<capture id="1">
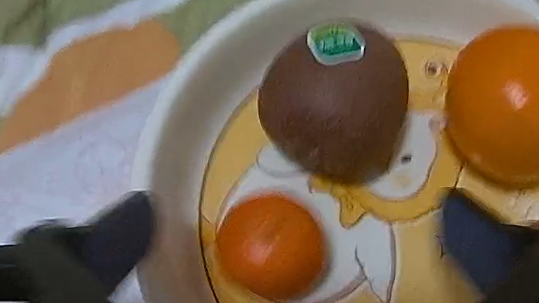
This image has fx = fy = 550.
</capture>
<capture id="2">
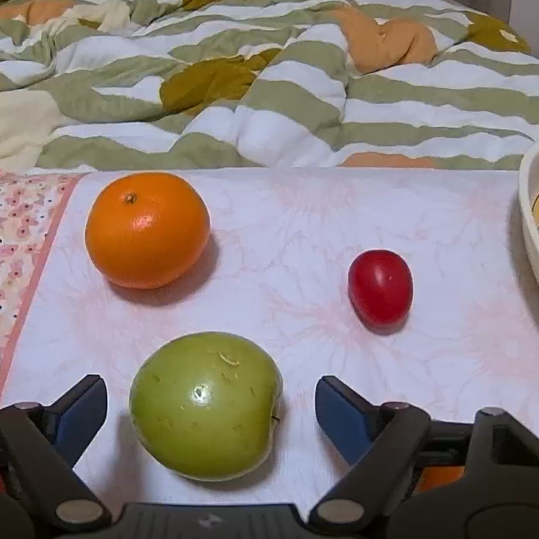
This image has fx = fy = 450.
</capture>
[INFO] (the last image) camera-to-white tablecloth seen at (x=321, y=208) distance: 24 centimetres.
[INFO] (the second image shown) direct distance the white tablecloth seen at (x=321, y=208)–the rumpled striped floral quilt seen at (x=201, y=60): 57 centimetres.
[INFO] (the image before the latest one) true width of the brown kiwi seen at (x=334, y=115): 5 centimetres.
